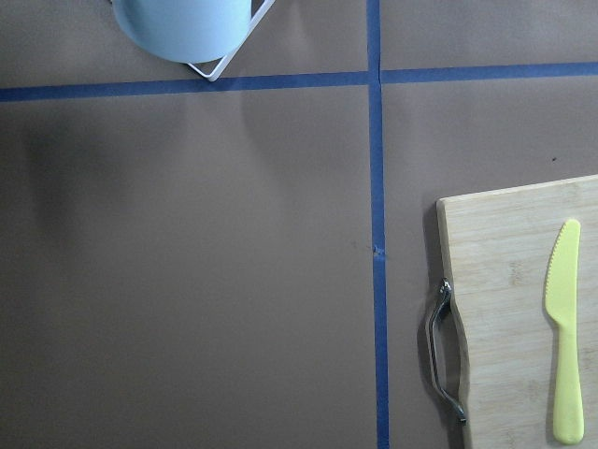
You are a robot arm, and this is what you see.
Operator: How far into the scene is the surface at x=247, y=283, counting from the camera?
Options: 0.34 meters | 0.21 meters
Robot: 0.34 meters
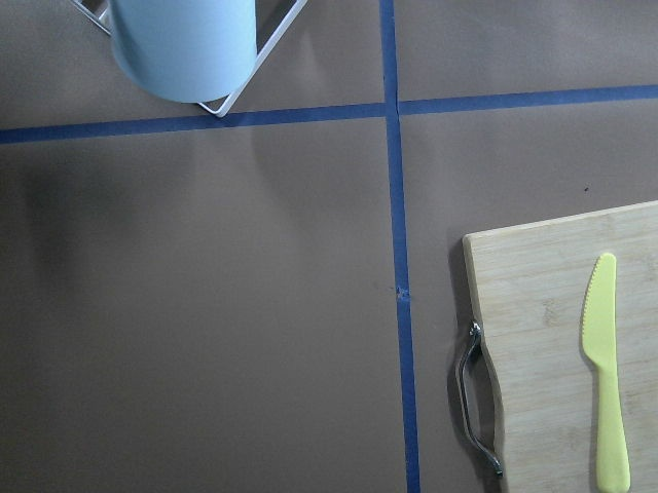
Operator: How far into the scene is the surface at x=295, y=109, counting from the camera?
Options: 0.34 meters | 0.50 meters | 0.73 meters | 1.06 meters
Robot: 0.34 meters
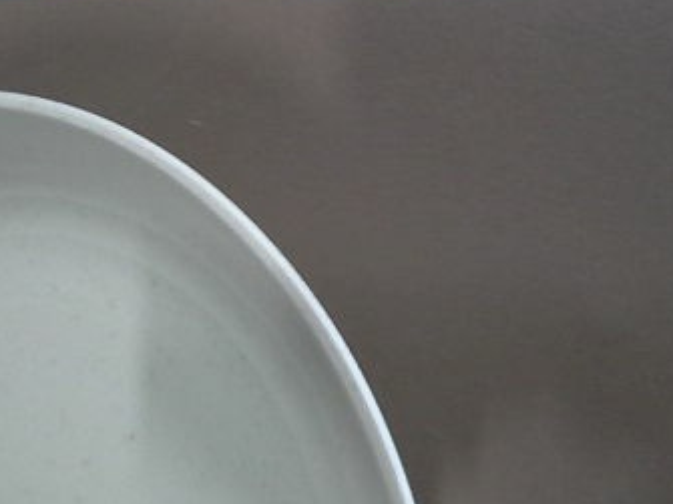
Operator: How far into the scene is the surface at x=191, y=260, counting from the camera?
Options: 0.20 meters | 0.30 meters | 0.45 meters
Robot: 0.20 meters
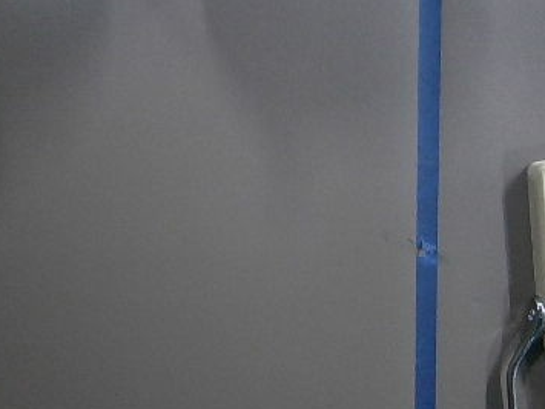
Operator: How far into the scene is the surface at x=226, y=26, counting from the camera?
Options: 0.73 meters | 0.49 meters | 0.22 meters | 0.33 meters
Robot: 0.33 meters
